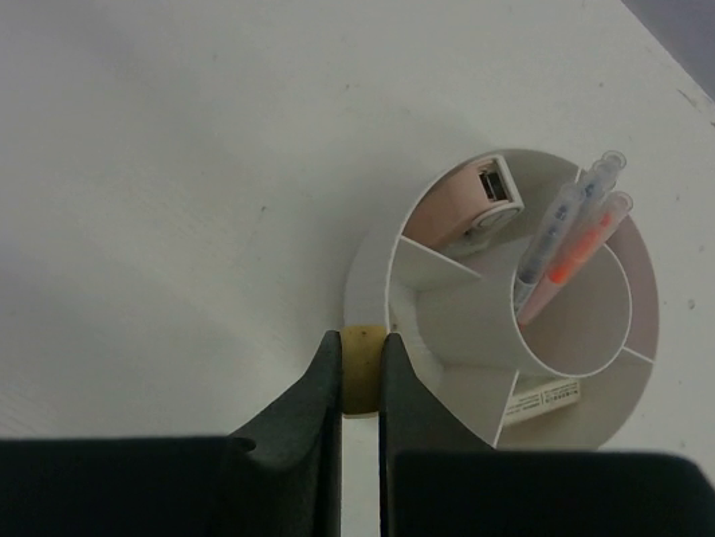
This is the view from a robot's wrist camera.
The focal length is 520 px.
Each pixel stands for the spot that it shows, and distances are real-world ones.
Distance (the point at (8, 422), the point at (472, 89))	0.32 m
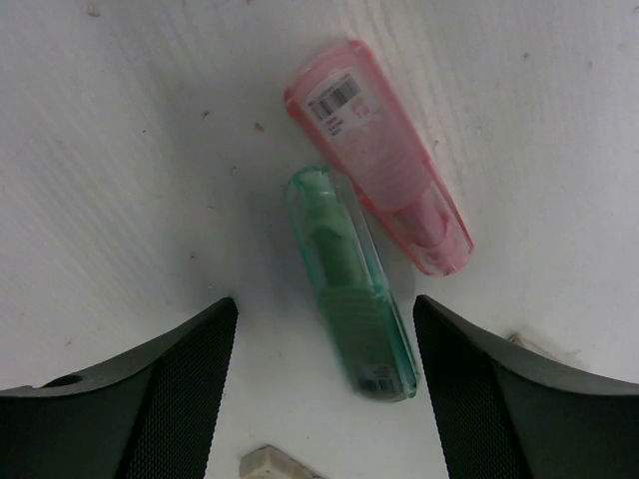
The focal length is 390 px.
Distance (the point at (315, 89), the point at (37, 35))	0.07 m
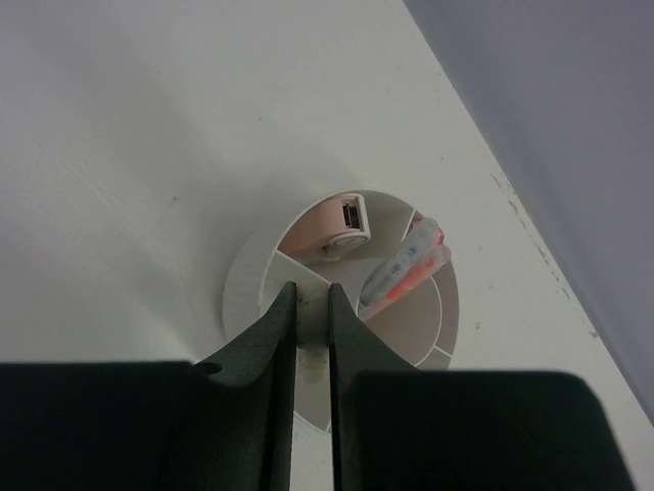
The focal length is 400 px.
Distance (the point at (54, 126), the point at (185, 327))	0.15 m
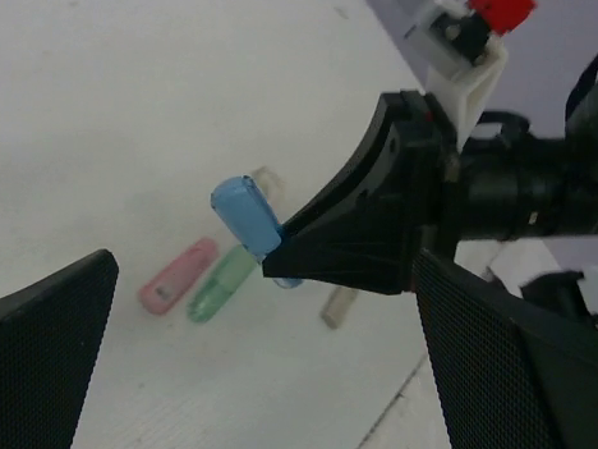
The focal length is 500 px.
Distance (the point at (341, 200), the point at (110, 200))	0.22 m
